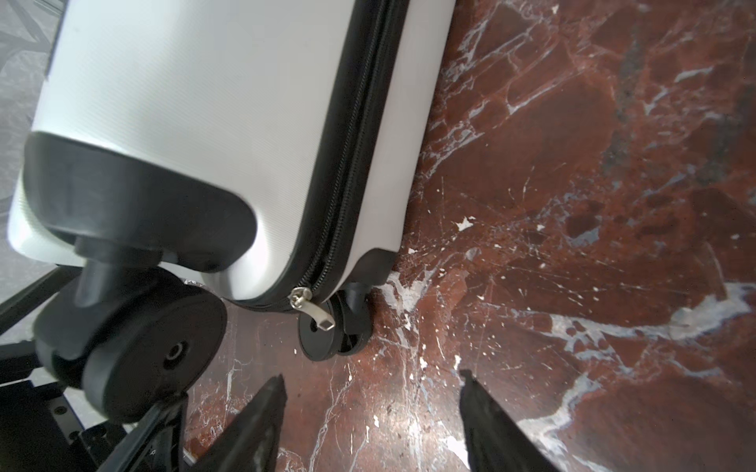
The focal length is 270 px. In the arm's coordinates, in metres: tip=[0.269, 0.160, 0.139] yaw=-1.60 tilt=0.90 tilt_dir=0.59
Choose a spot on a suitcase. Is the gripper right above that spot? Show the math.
Suitcase: at (221, 151)
Where the gripper would land: (470, 344)
Gap right in the image ≈ -0.059 m
Gap up in the image ≈ 0.092 m
Image right, in the arm's axes = (cos(yaw), sin(yaw)) = (cos(-1.60), sin(-1.60)) = (-0.029, -1.000)
Image up, in the arm's axes = (-sin(yaw), cos(yaw)) = (1.000, -0.029)
Move = gap right * image right + gap up * image up = -0.059 * (-0.029, -1.000) + 0.092 * (1.000, -0.029) = (0.094, 0.056) m
Goal = tip + move = (0.269, 0.160) + (0.094, 0.056) = (0.363, 0.216) m
Length of the move = sqrt(0.094^2 + 0.056^2) = 0.109 m
Lined up (within 0.02 m)? 0.109 >= 0.02, so no
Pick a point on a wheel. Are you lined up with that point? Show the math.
Wheel: at (158, 349)
Where the gripper would land: (470, 344)
Gap right in the image ≈ -0.103 m
Gap up in the image ≈ 0.007 m
Image right, in the arm's axes = (cos(yaw), sin(yaw)) = (cos(-1.60), sin(-1.60)) = (-0.029, -1.000)
Image up, in the arm's axes = (-sin(yaw), cos(yaw)) = (1.000, -0.029)
Move = gap right * image right + gap up * image up = -0.103 * (-0.029, -1.000) + 0.007 * (1.000, -0.029) = (0.010, 0.103) m
Goal = tip + move = (0.269, 0.160) + (0.010, 0.103) = (0.279, 0.263) m
Length of the move = sqrt(0.010^2 + 0.103^2) = 0.103 m
Lined up (within 0.02 m)? 0.103 >= 0.02, so no
